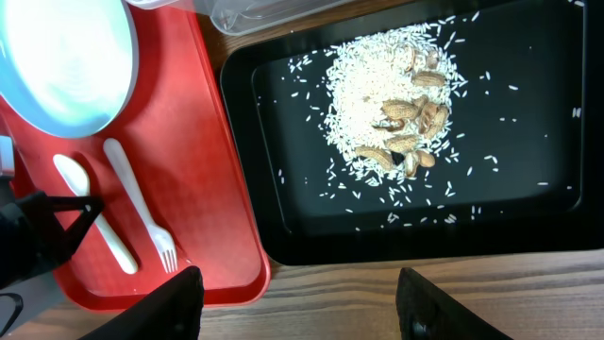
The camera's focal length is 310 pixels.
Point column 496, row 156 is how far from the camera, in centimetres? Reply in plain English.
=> The depth of point column 496, row 156 is 24.2 centimetres.
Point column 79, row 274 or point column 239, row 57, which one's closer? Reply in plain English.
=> Between point column 239, row 57 and point column 79, row 274, the one that comes first in depth is point column 239, row 57.
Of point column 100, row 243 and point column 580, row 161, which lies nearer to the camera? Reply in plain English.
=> Of point column 100, row 243 and point column 580, row 161, the lower depth value goes to point column 580, row 161.
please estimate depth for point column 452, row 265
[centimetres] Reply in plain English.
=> The distance between the lens and point column 452, row 265 is 27.2 centimetres.
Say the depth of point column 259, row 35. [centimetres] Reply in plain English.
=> Point column 259, row 35 appears at a camera distance of 26.0 centimetres.
